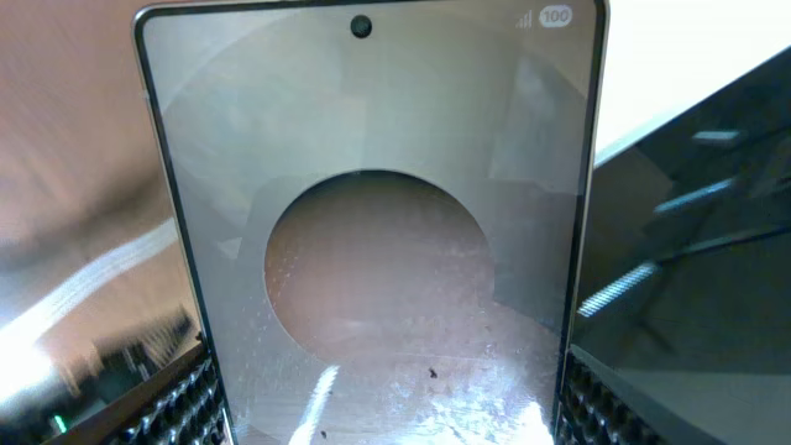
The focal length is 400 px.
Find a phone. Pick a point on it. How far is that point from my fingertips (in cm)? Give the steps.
Where the fingertips would meet: pixel (394, 365), depth ≈ 9.5 cm
Phone: pixel (375, 124), depth ≈ 7.2 cm
Forward = object depth - fingertip depth = 7.2 - 9.5 = -2.3 cm
Right of the fingertips ≈ -0.3 cm
Down from the fingertips ≈ -5.1 cm
Distance = √(forward² + right² + down²) = √((-2.3)² + (-0.3)² + (-5.1)²) = 5.6 cm
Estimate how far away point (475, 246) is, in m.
0.078
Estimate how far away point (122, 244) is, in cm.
58.6
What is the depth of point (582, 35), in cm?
6.6
